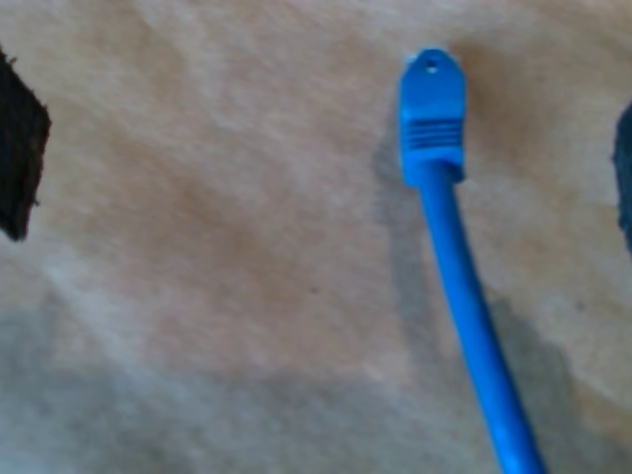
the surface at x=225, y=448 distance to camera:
10.2 cm
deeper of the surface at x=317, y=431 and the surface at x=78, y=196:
the surface at x=78, y=196
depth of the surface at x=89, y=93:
13.8 cm
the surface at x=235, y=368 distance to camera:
10.8 cm
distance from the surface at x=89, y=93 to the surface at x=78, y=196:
2.7 cm
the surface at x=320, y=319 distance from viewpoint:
11.2 cm
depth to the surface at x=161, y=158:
12.9 cm
